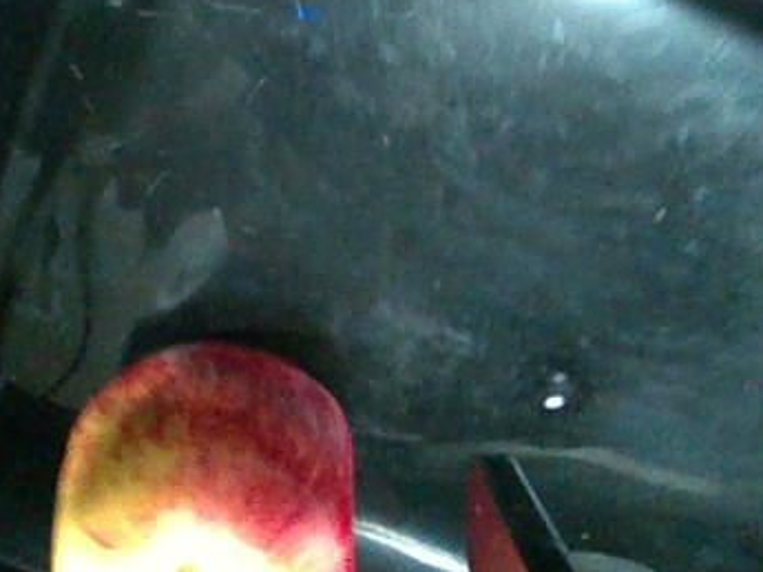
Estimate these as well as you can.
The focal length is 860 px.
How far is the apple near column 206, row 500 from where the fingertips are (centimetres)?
0.2 cm

